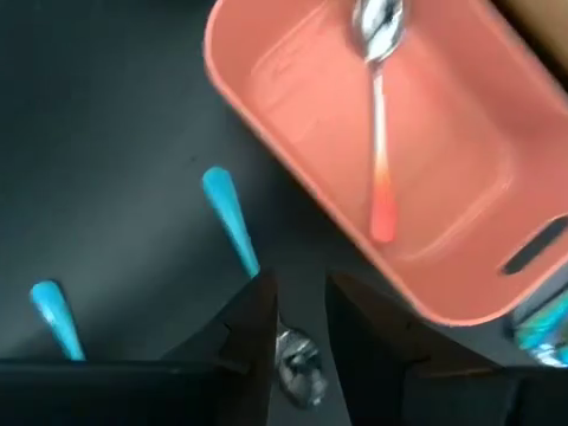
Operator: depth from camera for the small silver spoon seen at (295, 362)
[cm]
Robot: Approximately 26.7 centimeters
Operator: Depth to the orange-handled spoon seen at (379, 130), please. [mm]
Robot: Approximately 260 millimeters
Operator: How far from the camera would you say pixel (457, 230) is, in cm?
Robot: Approximately 26.4 centimeters
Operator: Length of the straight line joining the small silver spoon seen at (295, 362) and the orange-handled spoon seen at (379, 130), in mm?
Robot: Approximately 169 millimeters
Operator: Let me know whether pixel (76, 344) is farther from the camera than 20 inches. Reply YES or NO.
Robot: NO
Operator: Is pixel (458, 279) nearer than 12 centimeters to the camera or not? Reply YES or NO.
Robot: NO
